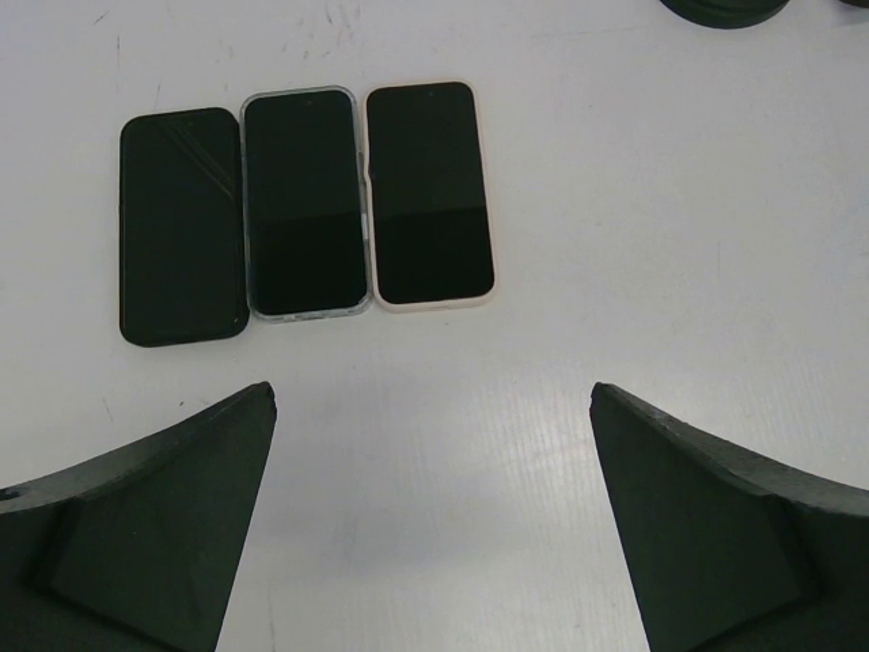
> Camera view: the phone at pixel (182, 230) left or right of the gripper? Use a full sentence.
With respect to the fingers, the phone at pixel (182, 230) is located on the left.
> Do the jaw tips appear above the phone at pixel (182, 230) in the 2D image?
No.
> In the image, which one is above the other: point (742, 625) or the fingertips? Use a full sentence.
The fingertips appear above point (742, 625) in the image.
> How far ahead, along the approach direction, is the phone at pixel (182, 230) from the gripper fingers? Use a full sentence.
In the gripper's forward direction, the gap from the tips to the phone at pixel (182, 230) measures 17.2 centimetres.
